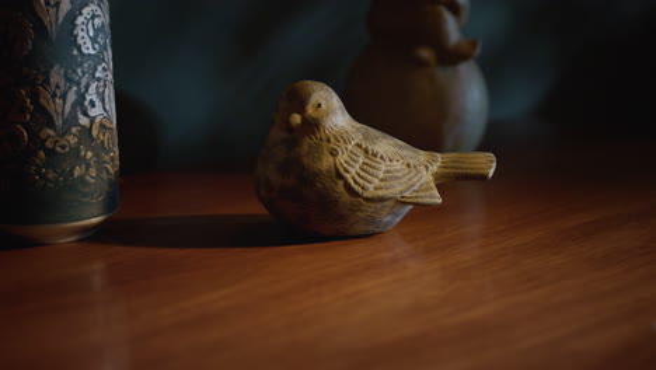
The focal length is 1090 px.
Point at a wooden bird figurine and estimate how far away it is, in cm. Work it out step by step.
Position in the image: (348, 168)
Edges: (261, 152), (488, 177)
Span in pixels = sqrt((488 - 261)**2 + (177 - 152)**2) = 228 px
True span ~ 10.4 cm
Depth = focal length * true span / span in pixels = 1090 * 10.4 / 228 = 49.7 cm
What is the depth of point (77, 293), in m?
0.450
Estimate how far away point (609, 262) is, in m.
0.474
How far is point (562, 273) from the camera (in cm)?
46.3
